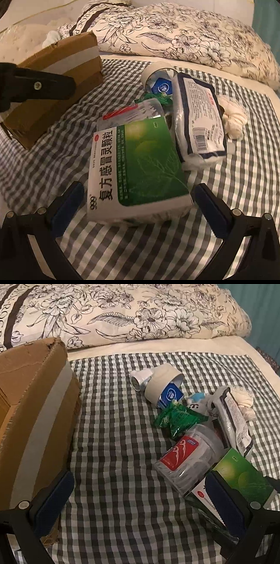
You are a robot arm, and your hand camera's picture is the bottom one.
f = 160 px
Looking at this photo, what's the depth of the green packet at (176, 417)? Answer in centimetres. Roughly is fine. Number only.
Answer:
25
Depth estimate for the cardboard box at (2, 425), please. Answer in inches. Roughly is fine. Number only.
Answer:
11
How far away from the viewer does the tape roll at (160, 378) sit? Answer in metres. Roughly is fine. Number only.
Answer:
0.25
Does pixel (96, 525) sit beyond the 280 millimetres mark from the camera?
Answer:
no
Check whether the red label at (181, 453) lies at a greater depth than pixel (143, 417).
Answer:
no
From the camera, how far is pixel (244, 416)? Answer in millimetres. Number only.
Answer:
256
